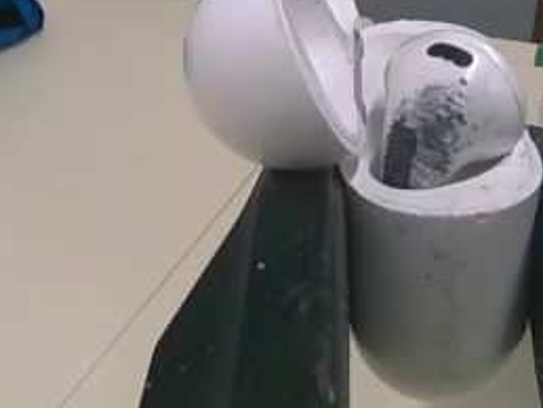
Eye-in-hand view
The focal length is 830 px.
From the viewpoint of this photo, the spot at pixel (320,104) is 2.9 inches away.
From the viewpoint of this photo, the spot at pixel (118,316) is 14.3 inches away.
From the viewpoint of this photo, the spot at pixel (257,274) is 2.7 inches away.
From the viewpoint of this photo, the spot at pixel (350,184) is 3.0 inches away.
